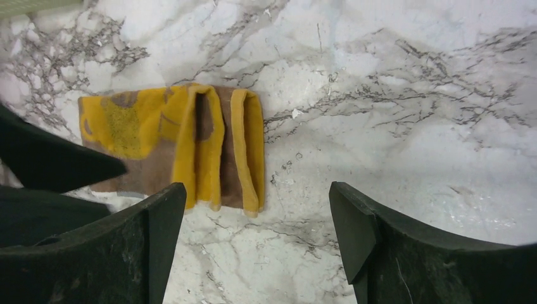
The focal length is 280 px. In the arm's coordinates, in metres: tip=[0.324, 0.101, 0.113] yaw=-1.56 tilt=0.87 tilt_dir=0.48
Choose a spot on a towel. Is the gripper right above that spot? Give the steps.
Towel: at (182, 131)
Going straight down, the gripper lands at: (316, 162)
Offset right in the picture ≈ -0.113 m
Offset up in the picture ≈ 0.026 m
Picture right, in the arm's axes = (cos(yaw), sin(yaw)) = (cos(-1.56), sin(-1.56)) = (0.011, -1.000)
Picture up, in the arm's axes = (-sin(yaw), cos(yaw)) = (1.000, 0.011)
Move = offset right × picture right + offset up × picture up = -0.113 × (0.011, -1.000) + 0.026 × (1.000, 0.011) = (0.025, 0.113) m
New position = tip + move = (0.324, 0.101) + (0.025, 0.113) = (0.349, 0.214) m
Length of the move = √(0.025² + 0.113²) = 0.116 m
Lined up (within 0.02 m)? 0.116 ≥ 0.02, so no
